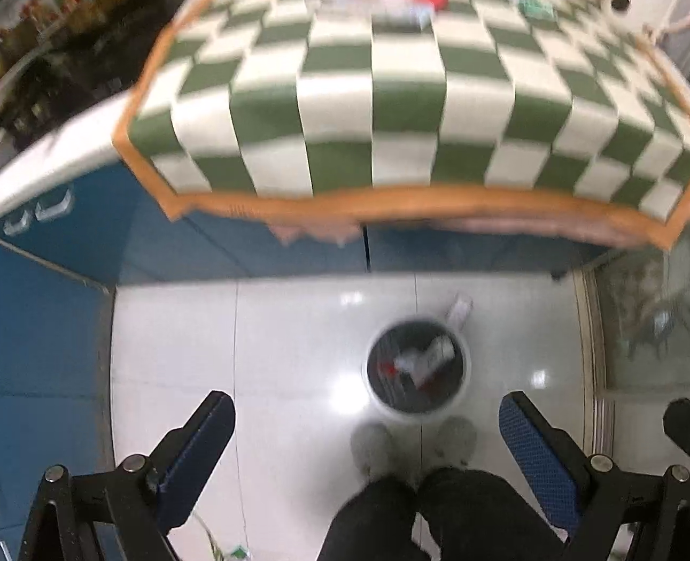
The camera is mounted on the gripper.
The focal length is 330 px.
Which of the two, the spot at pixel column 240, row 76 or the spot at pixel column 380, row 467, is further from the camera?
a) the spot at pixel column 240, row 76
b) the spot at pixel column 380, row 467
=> b)
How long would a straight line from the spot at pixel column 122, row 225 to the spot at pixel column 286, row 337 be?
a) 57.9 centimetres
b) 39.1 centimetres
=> a)
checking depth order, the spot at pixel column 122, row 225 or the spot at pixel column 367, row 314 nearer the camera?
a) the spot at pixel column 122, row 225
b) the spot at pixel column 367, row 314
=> a)
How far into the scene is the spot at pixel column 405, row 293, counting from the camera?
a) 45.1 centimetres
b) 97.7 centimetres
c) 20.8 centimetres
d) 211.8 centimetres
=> b)
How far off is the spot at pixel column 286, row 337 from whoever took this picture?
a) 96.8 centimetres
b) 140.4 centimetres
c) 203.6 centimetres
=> a)
